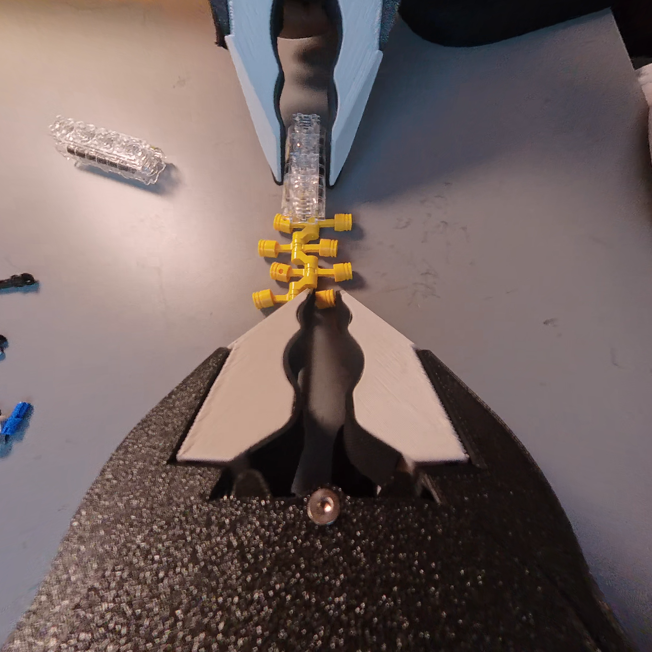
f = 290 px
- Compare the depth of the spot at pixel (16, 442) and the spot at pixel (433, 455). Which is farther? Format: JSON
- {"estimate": "spot at pixel (16, 442)"}
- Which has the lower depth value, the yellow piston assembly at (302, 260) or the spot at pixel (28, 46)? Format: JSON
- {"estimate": "yellow piston assembly at (302, 260)"}
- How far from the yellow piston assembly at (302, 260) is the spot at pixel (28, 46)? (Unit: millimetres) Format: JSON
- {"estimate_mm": 301}
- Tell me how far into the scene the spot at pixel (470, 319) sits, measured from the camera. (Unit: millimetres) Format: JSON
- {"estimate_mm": 153}
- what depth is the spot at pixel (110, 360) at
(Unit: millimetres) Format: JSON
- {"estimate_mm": 159}
